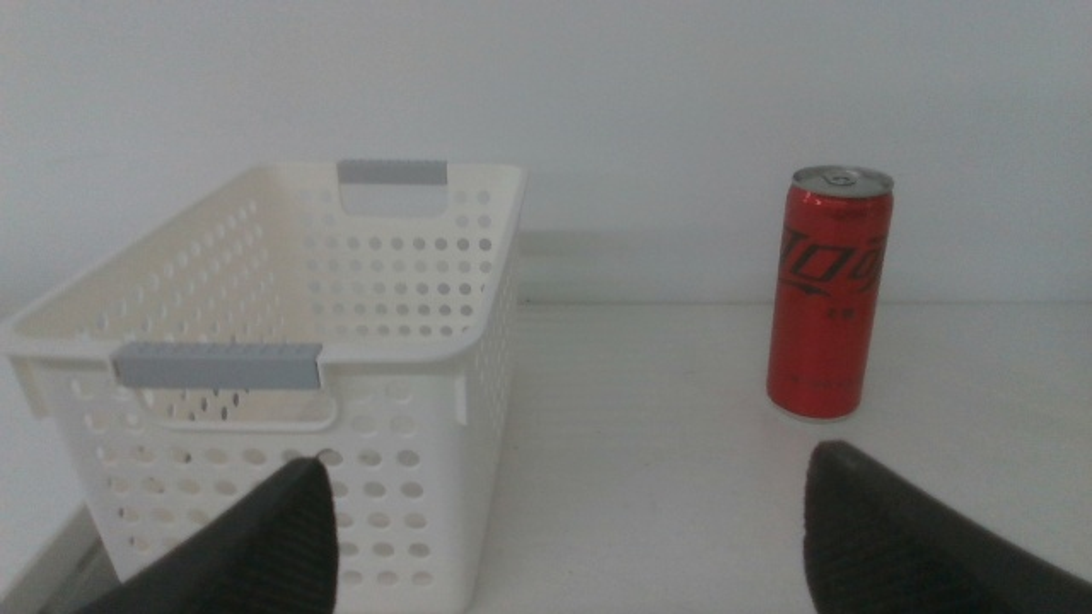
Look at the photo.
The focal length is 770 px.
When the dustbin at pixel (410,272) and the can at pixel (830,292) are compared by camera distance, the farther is the dustbin.
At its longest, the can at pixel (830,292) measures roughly 0.148m.
